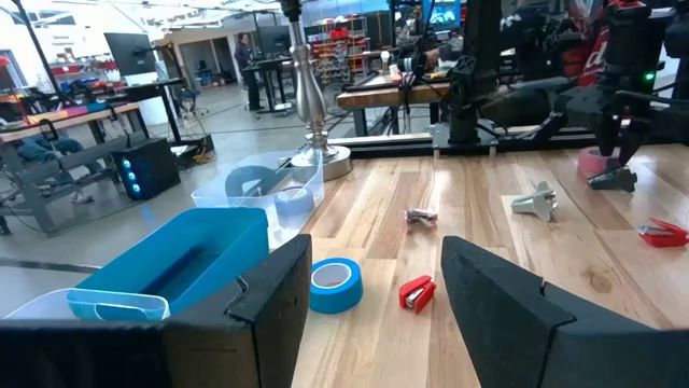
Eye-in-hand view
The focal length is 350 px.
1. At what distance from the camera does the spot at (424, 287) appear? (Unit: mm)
351 millimetres
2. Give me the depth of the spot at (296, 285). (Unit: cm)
8.5 centimetres
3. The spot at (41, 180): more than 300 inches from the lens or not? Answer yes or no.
no
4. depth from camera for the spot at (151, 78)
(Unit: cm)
366.8 centimetres
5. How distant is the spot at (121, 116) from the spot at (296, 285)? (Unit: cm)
415.0 centimetres
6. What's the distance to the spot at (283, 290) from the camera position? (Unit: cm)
7.5 centimetres
